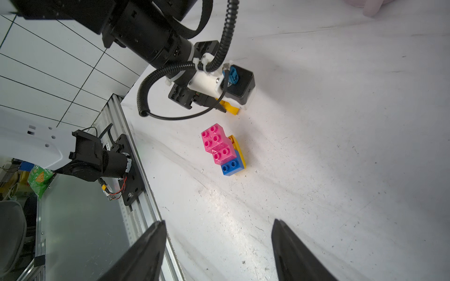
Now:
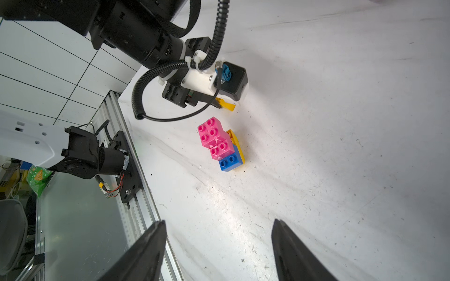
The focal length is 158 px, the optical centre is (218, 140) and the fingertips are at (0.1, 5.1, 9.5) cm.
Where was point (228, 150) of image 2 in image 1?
[230, 156]
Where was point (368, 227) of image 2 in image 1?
[363, 231]
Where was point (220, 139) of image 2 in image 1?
[223, 144]
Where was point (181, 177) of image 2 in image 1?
[184, 180]
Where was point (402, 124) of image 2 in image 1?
[395, 133]
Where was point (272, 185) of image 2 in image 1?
[272, 190]
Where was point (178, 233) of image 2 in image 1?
[180, 235]
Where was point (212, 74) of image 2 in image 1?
[219, 76]
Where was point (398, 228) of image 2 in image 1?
[392, 232]
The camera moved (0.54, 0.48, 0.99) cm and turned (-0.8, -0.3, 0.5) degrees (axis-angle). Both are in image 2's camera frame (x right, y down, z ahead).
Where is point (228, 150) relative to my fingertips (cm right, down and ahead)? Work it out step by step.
Match in image 1: (230, 156)
Lens distortion: small
Corrected for the turn = (230, 156) rotated by (0.8, 0.3, -0.5) degrees = (231, 154)
Shift in y = 154 - 150 = 4 px, too small to triangulate
Estimated depth ~ 23.3 cm
Right of the camera = (x - centre x) * depth / focal length = (228 - 218) * 23.3 / 158 = 1.5 cm
Down from the camera = (y - centre y) * depth / focal length = (150 - 140) * 23.3 / 158 = 1.5 cm
Offset = (right, down, depth) - fingertips = (1.5, 1.5, 23.3) - (0.1, 5.1, 9.5) = (1.4, -3.6, 13.8) cm
Between the fingers? no
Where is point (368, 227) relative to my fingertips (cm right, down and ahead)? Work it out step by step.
Match in image 1: (363, 231)
Lens distortion: small
Corrected for the turn = (363, 231) rotated by (0.8, 0.3, -0.5) degrees = (364, 227)
Shift in x = 364 - 368 = -4 px, too small to triangulate
Estimated depth ~ 18.0 cm
Right of the camera ~ 17.2 cm
Down from the camera ~ 9.3 cm
Offset = (right, down, depth) - fingertips = (17.2, 9.3, 18.0) - (0.1, 5.1, 9.5) = (17.1, 4.2, 8.5) cm
Between the fingers? no
